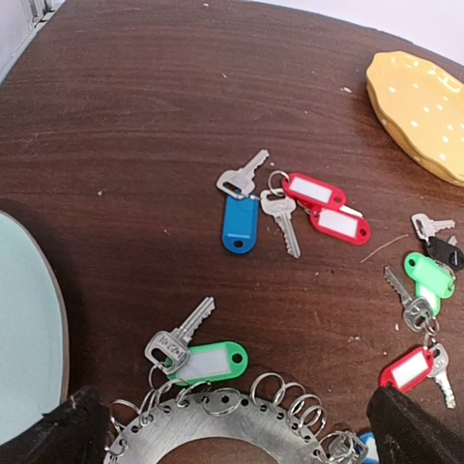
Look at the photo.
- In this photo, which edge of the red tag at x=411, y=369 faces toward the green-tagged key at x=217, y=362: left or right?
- left
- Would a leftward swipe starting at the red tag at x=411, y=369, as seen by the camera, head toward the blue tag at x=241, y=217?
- yes
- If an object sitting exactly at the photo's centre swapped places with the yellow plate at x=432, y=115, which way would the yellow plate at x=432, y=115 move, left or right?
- left
